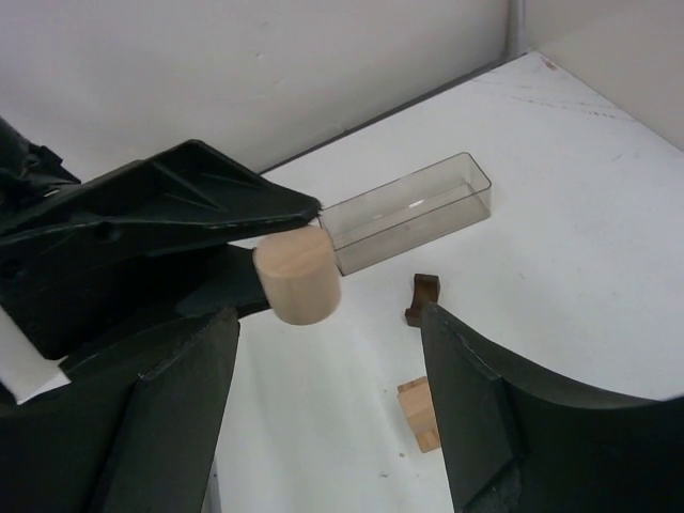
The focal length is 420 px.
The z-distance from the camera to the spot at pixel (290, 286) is 16.0cm.
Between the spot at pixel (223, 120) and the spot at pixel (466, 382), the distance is 76.1cm.
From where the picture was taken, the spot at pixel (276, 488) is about 45.3cm away.
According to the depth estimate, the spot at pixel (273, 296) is 16.8cm from the camera.
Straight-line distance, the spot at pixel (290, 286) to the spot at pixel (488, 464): 9.8cm.
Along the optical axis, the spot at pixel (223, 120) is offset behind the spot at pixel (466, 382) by 66.5cm.
